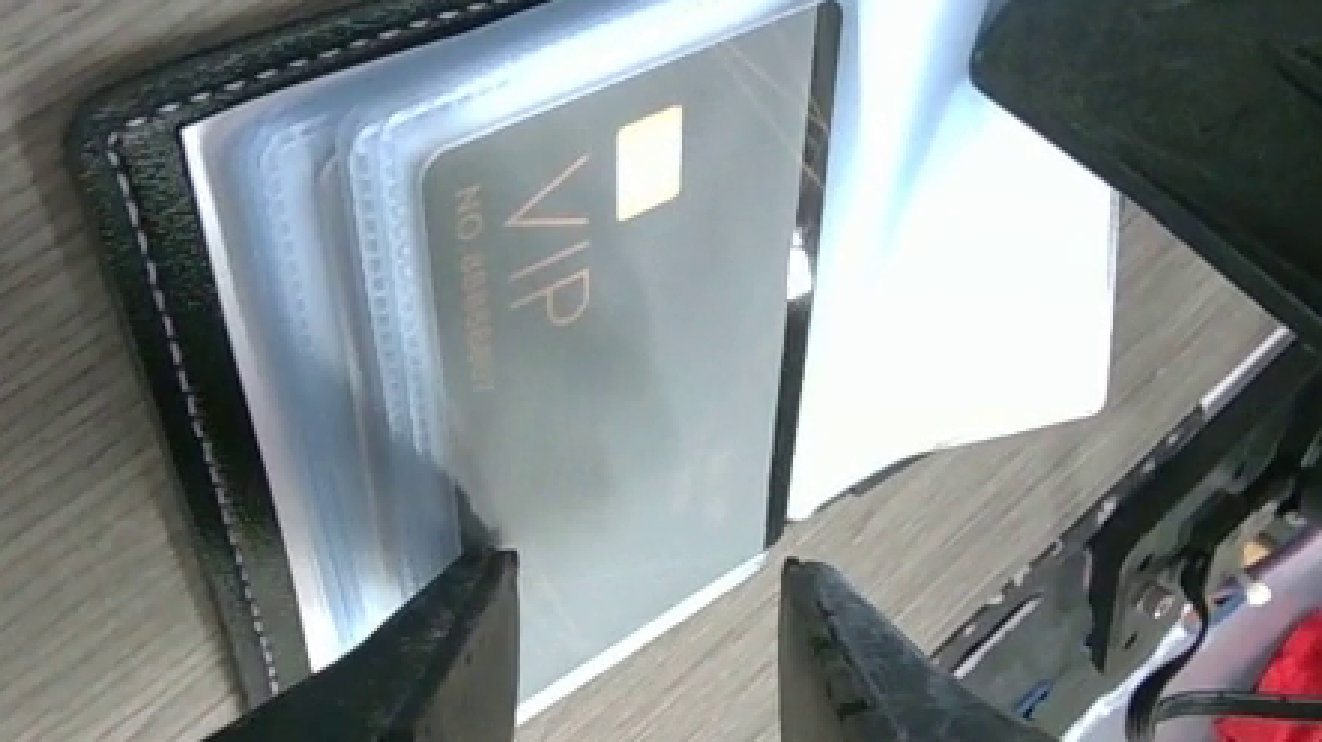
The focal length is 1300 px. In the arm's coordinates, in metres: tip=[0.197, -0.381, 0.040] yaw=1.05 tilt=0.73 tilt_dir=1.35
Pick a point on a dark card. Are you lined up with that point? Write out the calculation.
Dark card: pixel (620, 330)
Spot straight below the gripper: (569, 511)
Error right in the picture ≈ 0.007 m
Error up in the picture ≈ 0.025 m
Picture right, in the arm's axes = (cos(yaw), sin(yaw)) = (cos(1.05), sin(1.05)) = (0.498, 0.867)
Picture up, in the arm's axes = (-sin(yaw), cos(yaw)) = (-0.867, 0.498)
Move = error right * picture right + error up * picture up = 0.007 * (0.498, 0.867) + 0.025 * (-0.867, 0.498) = (-0.018, 0.019) m
Target = tip + move = (0.197, -0.381) + (-0.018, 0.019) = (0.179, -0.362) m
Length of the move = sqrt((-0.018)^2 + 0.019^2) = 0.026 m
Lined up (within 0.02 m)? 0.026 >= 0.02, so no
